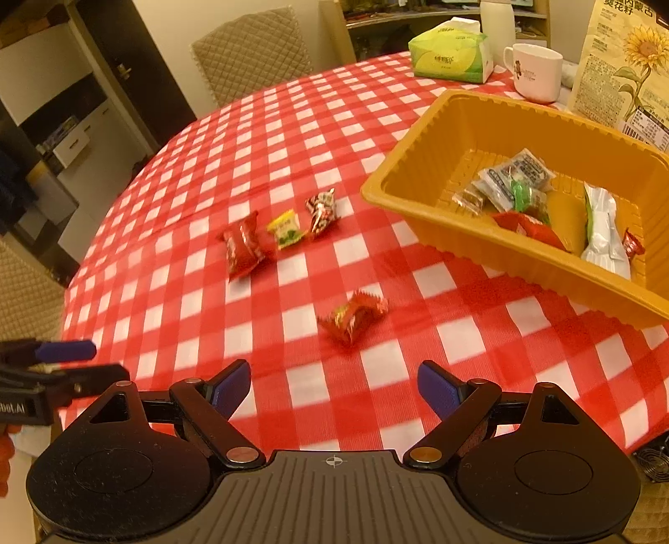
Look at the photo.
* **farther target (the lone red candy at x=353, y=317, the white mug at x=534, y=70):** The white mug.
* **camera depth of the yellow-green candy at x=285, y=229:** 29.9 cm.
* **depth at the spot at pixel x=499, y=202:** 23.9 cm.
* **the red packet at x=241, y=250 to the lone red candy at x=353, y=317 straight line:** 13.0 cm.
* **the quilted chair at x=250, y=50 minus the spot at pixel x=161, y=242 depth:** 58.0 cm.
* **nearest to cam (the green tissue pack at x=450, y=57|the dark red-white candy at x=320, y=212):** The dark red-white candy.
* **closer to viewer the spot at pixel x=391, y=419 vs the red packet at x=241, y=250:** The spot at pixel x=391, y=419.
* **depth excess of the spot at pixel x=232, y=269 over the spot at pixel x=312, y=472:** 23.3 cm.
